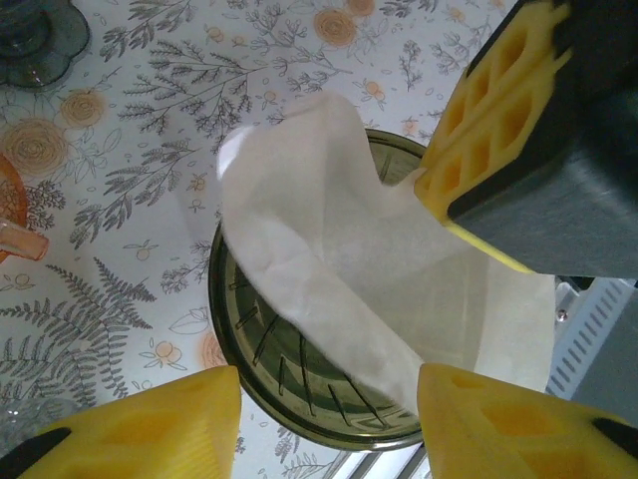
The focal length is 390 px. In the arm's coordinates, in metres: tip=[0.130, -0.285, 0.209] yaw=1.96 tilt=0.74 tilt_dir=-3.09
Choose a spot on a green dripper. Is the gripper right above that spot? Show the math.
Green dripper: at (284, 364)
Spot straight below the gripper: (295, 369)
Offset right in the image ≈ -0.003 m
Offset up in the image ≈ 0.001 m
Image right, in the arm's axes = (cos(yaw), sin(yaw)) = (cos(1.96), sin(1.96)) = (-0.379, 0.925)
Image up, in the arm's axes = (-sin(yaw), cos(yaw)) = (-0.925, -0.379)
Move = offset right * image right + offset up * image up = -0.003 * (-0.379, 0.925) + 0.001 * (-0.925, -0.379) = (0.000, -0.003) m
Goal = tip + move = (0.130, -0.285) + (0.000, -0.003) = (0.130, -0.288) m
Length of the move = sqrt(0.000^2 + (-0.003)^2) = 0.003 m
Lined up (within 0.02 m)? 0.003 < 0.02, so yes
